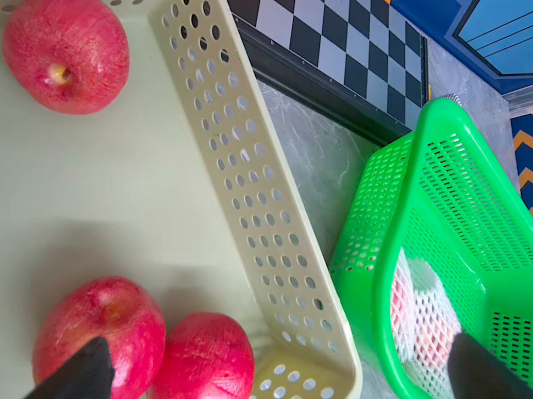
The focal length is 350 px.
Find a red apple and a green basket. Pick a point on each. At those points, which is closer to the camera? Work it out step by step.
Red apple: pixel (65, 46), depth: about 17.3 cm
Green basket: pixel (436, 203), depth: about 44.7 cm
Compare the depths: 17.3 < 44.7
Answer: red apple
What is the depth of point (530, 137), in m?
0.773
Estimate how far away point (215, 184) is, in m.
0.267
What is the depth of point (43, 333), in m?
0.157
